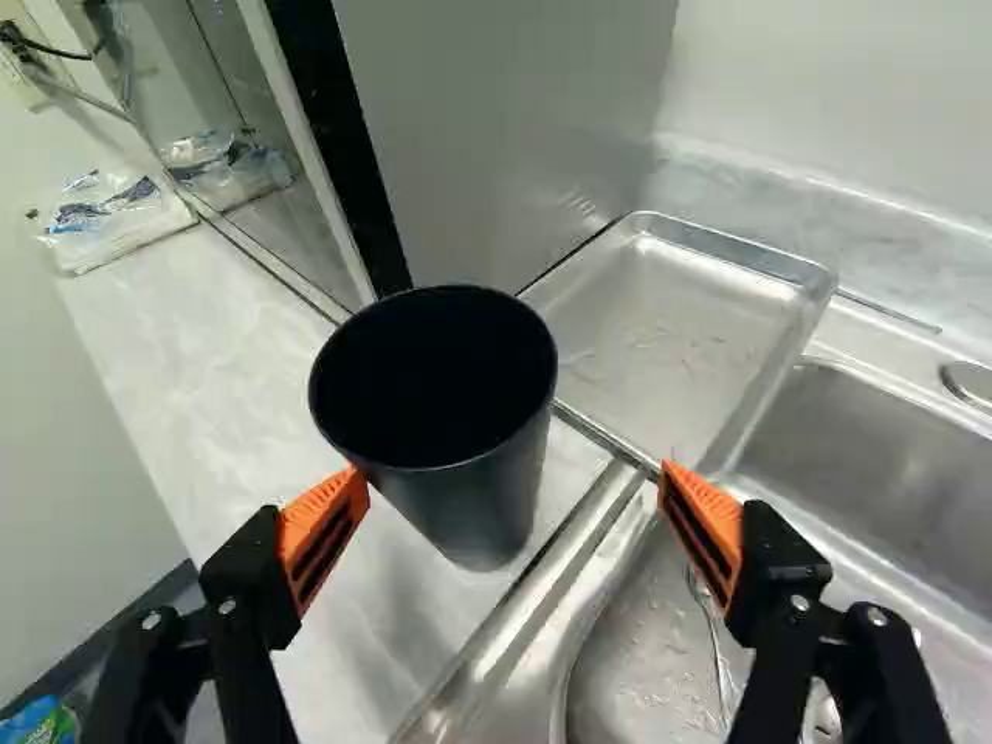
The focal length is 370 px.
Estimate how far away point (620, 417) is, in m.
0.284
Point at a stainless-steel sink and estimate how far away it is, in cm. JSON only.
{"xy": [905, 465], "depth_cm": 32.2}
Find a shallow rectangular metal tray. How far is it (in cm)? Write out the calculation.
Location: (682, 335)
Endpoints: (552, 270), (776, 387)
Span in the image = √((776 - 552)² + (387 - 270)²) = 253 px
Actual span ≈ 22.4 cm
Depth = focal length · actual span / span in the image = 370 · 22.4 / 253 = 32.8 cm
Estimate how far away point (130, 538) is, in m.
0.768
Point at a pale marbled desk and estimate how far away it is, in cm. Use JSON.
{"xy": [188, 357], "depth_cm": 34.6}
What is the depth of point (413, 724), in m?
0.184
